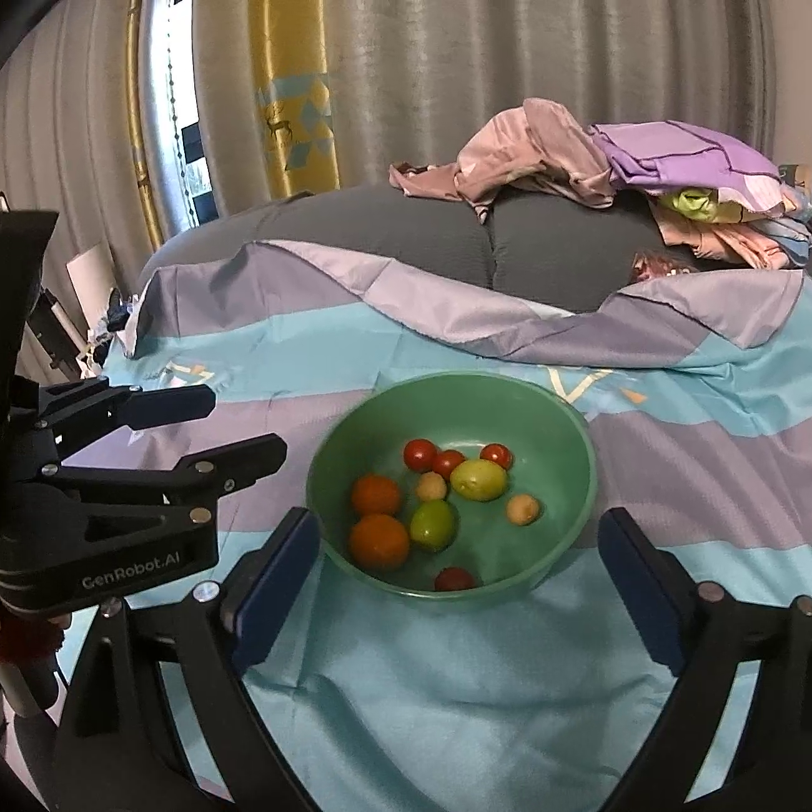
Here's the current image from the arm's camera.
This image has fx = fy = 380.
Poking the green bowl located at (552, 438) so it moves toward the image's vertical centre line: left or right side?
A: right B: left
A
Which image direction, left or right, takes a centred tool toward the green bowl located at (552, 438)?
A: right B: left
A
